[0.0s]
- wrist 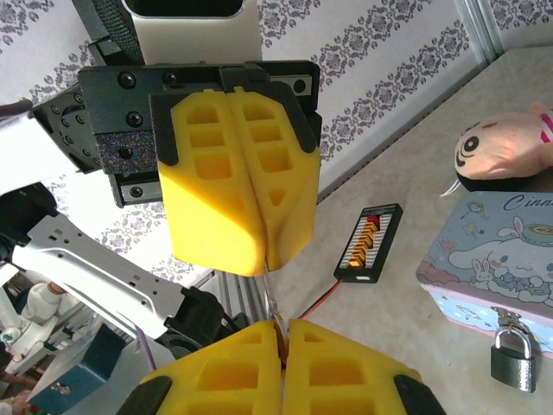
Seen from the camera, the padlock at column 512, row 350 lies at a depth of 286 mm.
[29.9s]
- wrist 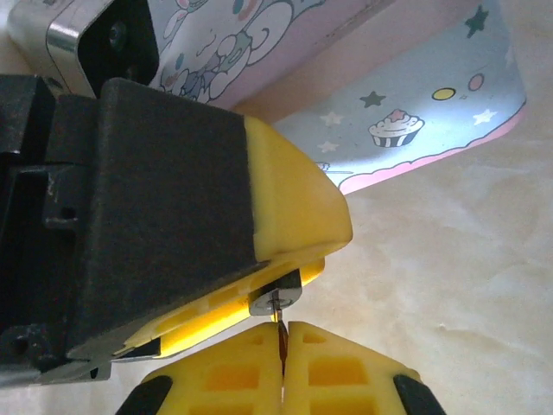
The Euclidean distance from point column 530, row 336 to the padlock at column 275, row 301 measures 87 mm.
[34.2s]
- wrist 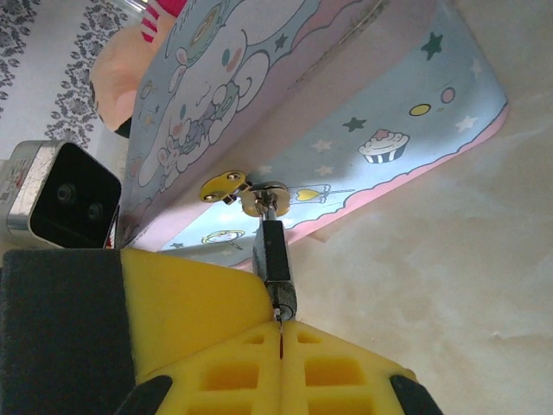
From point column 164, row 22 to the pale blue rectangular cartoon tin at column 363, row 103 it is 263 mm.
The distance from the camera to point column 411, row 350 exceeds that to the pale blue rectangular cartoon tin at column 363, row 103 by 30 mm.
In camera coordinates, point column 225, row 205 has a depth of 131 mm.
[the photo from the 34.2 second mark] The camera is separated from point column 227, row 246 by 167 mm.
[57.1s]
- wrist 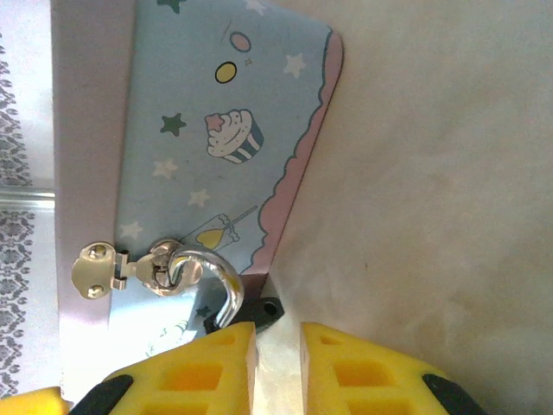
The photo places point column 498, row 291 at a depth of 63 mm.
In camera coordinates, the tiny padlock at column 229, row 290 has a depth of 107 mm.
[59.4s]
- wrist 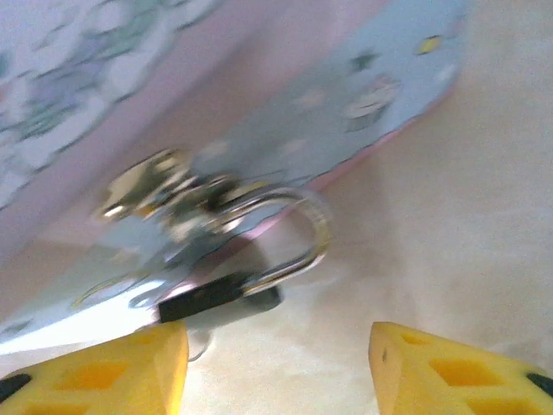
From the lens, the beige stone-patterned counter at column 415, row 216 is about 107 mm away.
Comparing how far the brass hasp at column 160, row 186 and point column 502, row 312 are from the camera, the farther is point column 502, row 312.
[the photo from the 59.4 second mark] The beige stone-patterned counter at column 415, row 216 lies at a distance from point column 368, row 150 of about 26 mm.
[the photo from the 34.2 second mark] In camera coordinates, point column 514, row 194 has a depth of 110 mm.
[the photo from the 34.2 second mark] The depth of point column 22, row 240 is 129 mm.
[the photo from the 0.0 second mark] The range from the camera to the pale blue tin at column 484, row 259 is 311 mm.
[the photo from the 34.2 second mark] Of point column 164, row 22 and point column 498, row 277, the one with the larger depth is point column 164, row 22.
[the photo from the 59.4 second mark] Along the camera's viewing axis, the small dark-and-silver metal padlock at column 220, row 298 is 97 mm out.
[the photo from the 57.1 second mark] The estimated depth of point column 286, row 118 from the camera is 104 mm.
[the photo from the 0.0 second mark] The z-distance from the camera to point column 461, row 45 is 743 mm.
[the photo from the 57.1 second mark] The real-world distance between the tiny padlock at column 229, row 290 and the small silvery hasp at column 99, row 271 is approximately 40 mm.
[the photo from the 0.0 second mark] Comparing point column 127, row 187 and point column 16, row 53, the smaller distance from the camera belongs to point column 127, row 187.
